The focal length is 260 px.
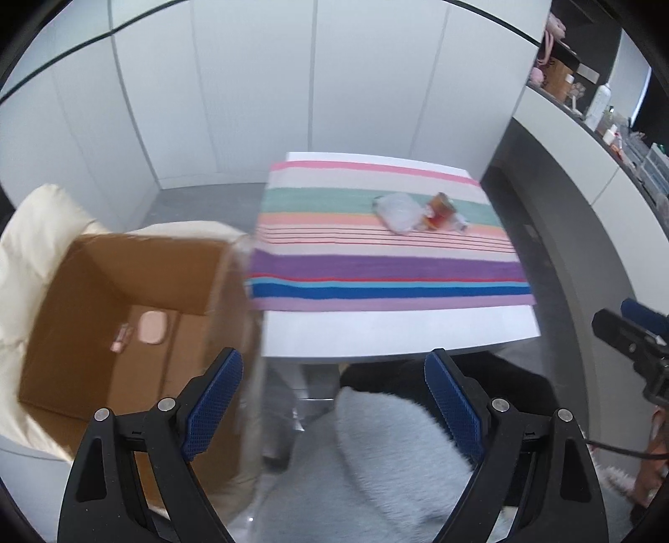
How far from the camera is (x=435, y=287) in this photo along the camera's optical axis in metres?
0.446

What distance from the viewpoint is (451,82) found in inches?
28.30

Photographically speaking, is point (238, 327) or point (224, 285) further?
point (238, 327)

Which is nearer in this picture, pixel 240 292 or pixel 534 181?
pixel 240 292

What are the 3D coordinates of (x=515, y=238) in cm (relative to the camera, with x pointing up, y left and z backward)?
(25.6, -105.0, -118.9)

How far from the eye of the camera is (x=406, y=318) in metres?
0.412

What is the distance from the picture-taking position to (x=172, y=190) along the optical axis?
3.915 ft

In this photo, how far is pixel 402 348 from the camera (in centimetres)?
38.6

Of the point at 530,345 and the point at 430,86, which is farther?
the point at 530,345

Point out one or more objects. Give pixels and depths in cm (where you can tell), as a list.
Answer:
- peach rounded compact (153, 328): 37.6 cm
- small pink tube (121, 338): 35.9 cm
- white rectangular table (397, 330): 40.0 cm
- red label (439, 211): 47.3 cm
- crumpled clear plastic packet (395, 211)
- open brown cardboard box (84, 318)

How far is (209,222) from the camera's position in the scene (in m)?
0.398

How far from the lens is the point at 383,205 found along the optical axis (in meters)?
0.492

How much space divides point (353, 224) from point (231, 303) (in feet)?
1.063

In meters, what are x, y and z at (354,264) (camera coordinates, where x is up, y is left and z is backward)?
(0.032, -0.040, -0.456)

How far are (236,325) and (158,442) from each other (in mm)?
236

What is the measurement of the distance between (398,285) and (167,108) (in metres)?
1.231

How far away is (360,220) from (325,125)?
71.3cm

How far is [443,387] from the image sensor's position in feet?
0.297
